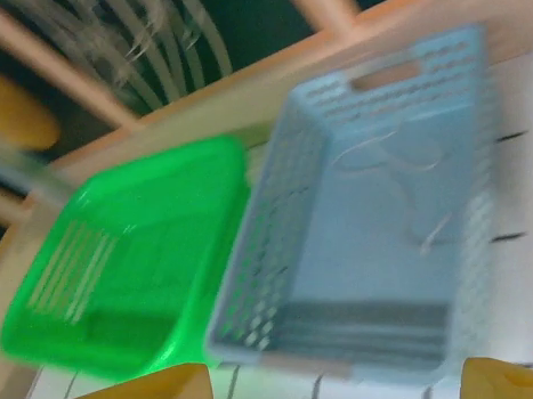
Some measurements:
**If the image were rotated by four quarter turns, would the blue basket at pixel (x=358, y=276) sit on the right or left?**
Right.

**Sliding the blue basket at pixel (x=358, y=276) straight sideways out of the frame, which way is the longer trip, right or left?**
Left.

